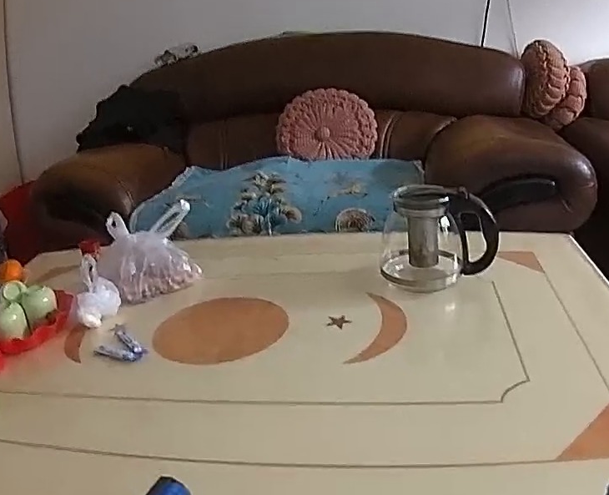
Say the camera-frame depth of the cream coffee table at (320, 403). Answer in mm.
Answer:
roughly 565 mm
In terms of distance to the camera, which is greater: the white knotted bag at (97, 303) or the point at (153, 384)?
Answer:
the white knotted bag at (97, 303)
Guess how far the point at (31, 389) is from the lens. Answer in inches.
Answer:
roughly 25.7 in
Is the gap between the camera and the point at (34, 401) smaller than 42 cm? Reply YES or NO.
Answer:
NO
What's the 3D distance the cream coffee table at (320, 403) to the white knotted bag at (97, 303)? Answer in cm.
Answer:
roughly 44.2 cm
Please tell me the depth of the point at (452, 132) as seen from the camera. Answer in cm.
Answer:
roughly 166.4 cm
